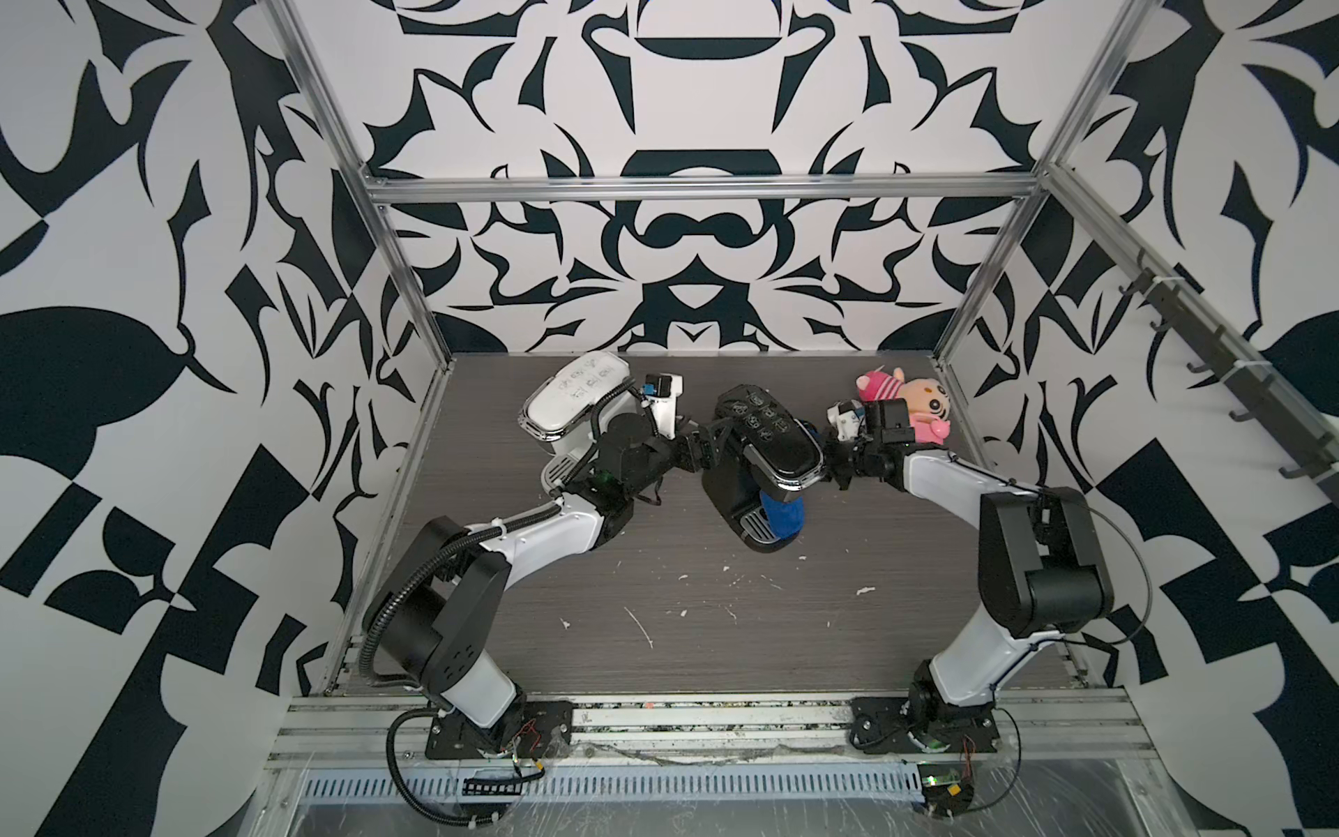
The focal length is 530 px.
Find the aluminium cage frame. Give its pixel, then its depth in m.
(1091, 201), 0.824 m
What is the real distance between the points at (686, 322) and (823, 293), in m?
0.306
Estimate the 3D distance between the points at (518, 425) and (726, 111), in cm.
60.3
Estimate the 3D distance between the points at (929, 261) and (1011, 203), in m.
0.165
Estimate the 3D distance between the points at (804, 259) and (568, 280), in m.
0.492
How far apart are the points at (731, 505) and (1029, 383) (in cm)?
59.8
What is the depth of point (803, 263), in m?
1.091
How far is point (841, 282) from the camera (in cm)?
112.4
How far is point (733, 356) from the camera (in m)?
1.263
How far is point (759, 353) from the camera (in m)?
1.266
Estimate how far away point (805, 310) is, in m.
1.174
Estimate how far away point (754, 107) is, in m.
0.854
